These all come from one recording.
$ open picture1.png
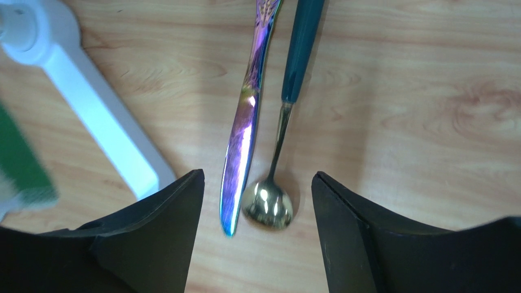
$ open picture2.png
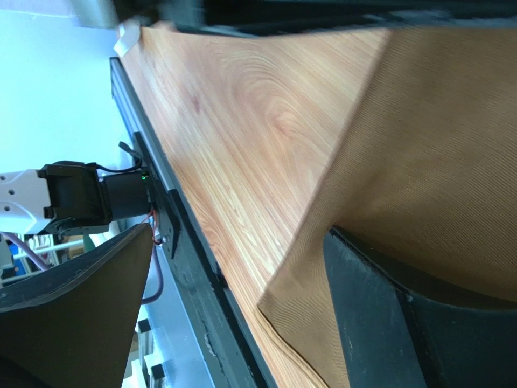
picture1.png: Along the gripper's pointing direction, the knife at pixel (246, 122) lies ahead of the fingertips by 5.3 cm.
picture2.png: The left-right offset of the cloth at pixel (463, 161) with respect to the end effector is 7.0 cm right.
